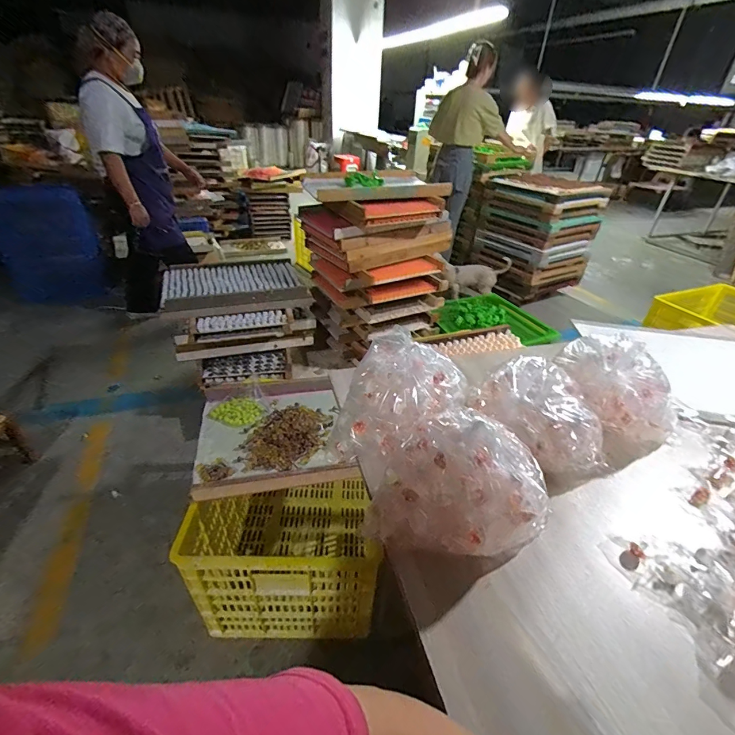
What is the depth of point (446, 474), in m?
0.422
